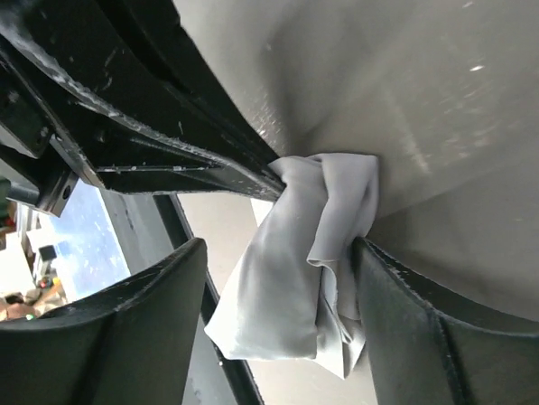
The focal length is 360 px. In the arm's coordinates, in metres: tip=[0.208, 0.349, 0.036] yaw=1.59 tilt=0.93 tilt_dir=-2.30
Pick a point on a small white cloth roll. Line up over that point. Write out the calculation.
Small white cloth roll: at (287, 304)
Where the gripper would land: (280, 246)
Offset right in the image ≈ 0.010 m
Offset up in the image ≈ -0.021 m
Image right, in the arm's axes = (cos(yaw), sin(yaw)) = (cos(1.59), sin(1.59)) = (-0.019, 1.000)
Image up, in the arm's axes = (-sin(yaw), cos(yaw)) = (-1.000, -0.019)
Move = offset right × image right + offset up × image up = 0.010 × (-0.019, 1.000) + (-0.021) × (-1.000, -0.019) = (0.021, 0.010) m
Goal = tip + move = (0.208, 0.349) + (0.021, 0.010) = (0.229, 0.359) m
Length of the move = √(0.021² + 0.010²) = 0.023 m
Lined up to begin with (within 0.02 m)? 0.023 ≥ 0.02, so no
